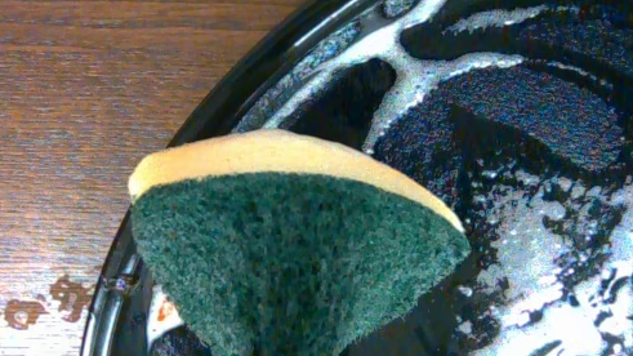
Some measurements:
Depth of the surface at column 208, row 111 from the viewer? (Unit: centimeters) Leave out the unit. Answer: 11.9
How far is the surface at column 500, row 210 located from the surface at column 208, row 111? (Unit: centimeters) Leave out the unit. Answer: 9.5
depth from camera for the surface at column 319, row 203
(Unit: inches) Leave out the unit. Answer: 2.8
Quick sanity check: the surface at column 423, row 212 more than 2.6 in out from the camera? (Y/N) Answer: Y.
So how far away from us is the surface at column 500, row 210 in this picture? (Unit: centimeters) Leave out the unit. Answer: 13.5
